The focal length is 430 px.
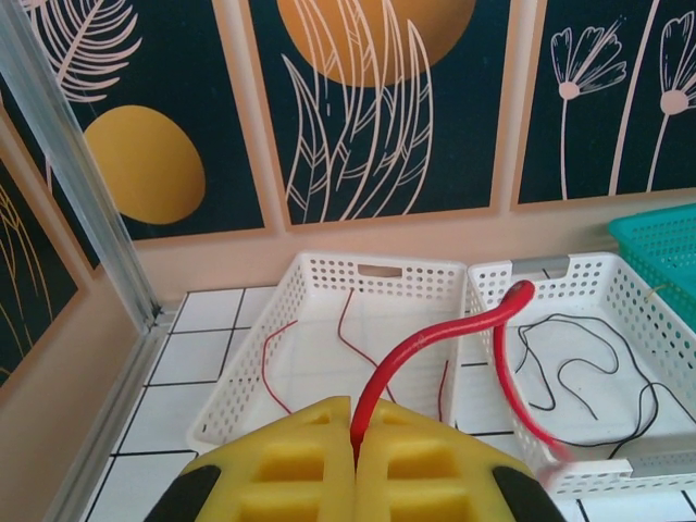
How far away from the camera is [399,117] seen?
1.899 ft

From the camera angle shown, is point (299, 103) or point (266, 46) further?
point (299, 103)

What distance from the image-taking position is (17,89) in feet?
1.668

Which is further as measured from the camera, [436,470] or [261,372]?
[261,372]

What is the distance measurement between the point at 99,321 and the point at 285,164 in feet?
1.184

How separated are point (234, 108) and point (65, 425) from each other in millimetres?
456

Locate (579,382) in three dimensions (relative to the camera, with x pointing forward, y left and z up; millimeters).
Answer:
(517, -282, -144)

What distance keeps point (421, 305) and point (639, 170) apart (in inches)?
14.93

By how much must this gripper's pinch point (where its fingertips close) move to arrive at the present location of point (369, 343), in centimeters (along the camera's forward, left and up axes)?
(50.8, -3.1, -7.7)

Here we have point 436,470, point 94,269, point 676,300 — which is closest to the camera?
point 436,470

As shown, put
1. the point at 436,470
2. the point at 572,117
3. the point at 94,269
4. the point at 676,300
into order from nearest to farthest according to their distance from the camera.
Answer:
the point at 436,470
the point at 676,300
the point at 572,117
the point at 94,269

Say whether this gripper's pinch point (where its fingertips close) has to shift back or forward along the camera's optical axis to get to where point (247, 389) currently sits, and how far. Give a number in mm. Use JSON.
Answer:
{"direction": "forward", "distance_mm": 428}

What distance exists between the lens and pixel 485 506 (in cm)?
5.6

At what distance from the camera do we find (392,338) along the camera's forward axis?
1.985 ft

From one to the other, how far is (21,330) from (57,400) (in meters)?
0.100

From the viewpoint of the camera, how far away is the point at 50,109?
54.0cm

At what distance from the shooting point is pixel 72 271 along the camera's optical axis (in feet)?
1.931

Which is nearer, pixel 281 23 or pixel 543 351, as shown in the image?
pixel 281 23

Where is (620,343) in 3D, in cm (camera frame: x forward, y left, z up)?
(55.7, -35.9, -10.4)

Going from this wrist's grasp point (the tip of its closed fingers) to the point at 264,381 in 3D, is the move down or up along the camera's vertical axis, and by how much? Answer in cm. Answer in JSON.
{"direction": "down", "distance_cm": 11.3}

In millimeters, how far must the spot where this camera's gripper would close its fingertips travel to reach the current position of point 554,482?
384

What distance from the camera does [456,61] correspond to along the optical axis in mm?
538

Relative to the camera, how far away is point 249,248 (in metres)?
0.696

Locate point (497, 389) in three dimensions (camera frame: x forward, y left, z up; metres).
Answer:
(0.522, -0.185, -0.154)

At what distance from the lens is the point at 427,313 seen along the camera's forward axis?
63.7cm

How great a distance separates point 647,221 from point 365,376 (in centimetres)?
45.6

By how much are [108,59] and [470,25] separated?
44.7 cm
